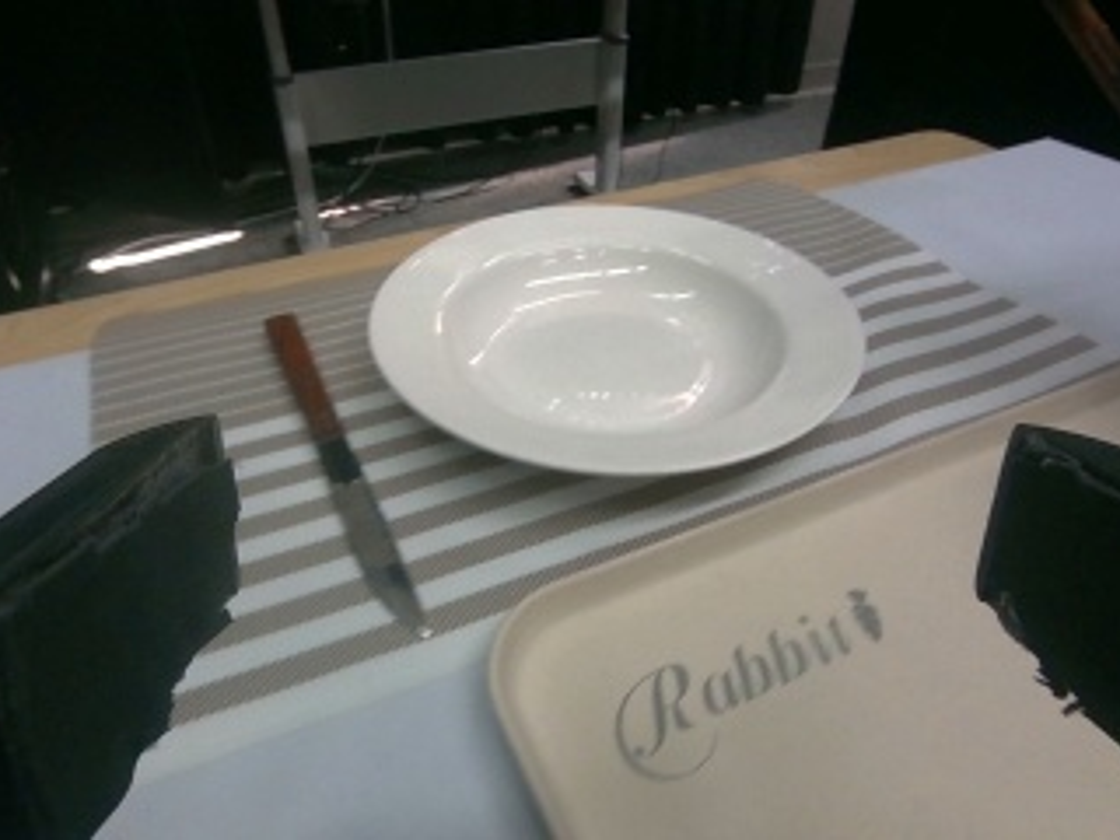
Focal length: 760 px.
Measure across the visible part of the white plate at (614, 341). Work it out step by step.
True size ~ 20.5 cm
Opposite edges: (372, 341), (862, 341)
Apparent size = 862 - 372 = 490 px
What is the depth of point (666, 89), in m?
2.454
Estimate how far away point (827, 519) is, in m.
0.282
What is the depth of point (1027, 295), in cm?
41.2
